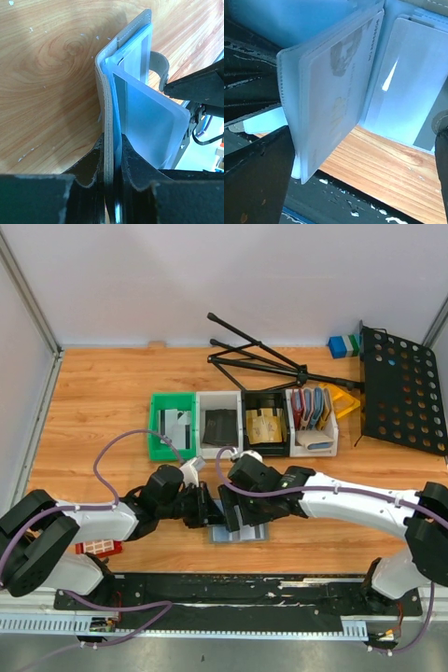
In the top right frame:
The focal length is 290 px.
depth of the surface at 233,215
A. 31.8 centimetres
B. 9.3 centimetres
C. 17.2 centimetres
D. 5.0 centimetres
B
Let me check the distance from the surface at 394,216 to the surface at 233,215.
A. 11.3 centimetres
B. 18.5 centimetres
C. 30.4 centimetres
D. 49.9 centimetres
B
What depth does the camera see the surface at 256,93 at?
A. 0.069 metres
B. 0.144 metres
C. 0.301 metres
B
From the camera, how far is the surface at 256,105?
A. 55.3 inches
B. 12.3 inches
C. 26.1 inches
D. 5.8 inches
D
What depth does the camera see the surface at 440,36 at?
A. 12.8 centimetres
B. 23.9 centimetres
A
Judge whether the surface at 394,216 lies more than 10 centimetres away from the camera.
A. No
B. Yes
B
